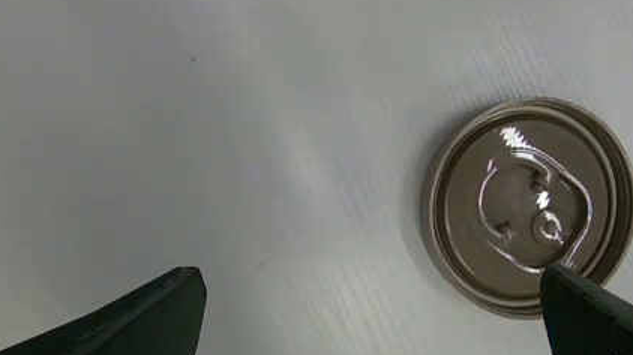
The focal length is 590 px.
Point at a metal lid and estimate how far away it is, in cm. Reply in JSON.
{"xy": [530, 186], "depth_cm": 31.1}
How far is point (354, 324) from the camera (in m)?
0.307
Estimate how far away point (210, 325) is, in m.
0.294
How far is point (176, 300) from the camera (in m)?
0.130
